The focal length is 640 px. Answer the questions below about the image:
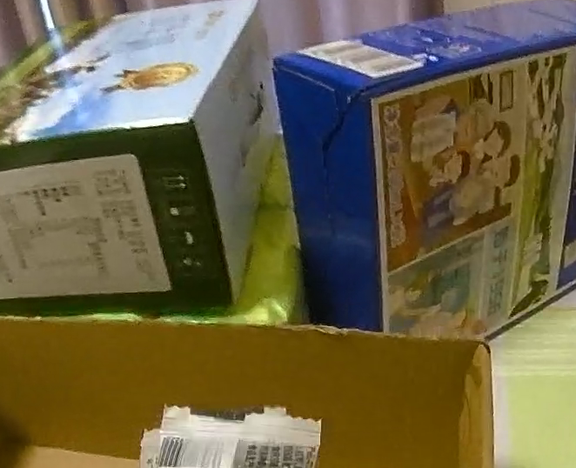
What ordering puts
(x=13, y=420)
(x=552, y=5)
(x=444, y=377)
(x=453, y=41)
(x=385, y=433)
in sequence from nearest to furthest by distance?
(x=444, y=377) → (x=385, y=433) → (x=453, y=41) → (x=13, y=420) → (x=552, y=5)

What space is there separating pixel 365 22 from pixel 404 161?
1.074 metres

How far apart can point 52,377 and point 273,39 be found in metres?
1.082

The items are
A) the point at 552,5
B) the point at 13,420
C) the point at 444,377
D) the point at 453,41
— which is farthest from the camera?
the point at 552,5

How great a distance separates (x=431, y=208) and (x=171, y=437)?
10.89 inches

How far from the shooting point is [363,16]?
1.339m

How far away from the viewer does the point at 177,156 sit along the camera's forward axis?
33.9 centimetres

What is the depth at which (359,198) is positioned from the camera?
372mm

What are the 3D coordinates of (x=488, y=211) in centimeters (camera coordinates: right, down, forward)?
(13.2, -1.8, 41.9)

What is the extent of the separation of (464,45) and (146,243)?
224 millimetres

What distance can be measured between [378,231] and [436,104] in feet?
0.265

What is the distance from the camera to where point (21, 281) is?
39.6cm

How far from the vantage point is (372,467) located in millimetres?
371

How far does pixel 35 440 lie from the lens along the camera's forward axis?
1.405 ft

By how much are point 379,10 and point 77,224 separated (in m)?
1.110

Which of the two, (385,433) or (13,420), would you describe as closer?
(385,433)

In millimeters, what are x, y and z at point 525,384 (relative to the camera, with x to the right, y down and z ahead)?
(175, 103, 447)

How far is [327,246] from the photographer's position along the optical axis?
1.393 feet

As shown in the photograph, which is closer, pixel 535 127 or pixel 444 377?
pixel 444 377

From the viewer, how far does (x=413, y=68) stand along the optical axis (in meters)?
0.347

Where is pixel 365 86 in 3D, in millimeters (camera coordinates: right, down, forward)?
(40, -77, 329)

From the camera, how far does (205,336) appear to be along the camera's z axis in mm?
335
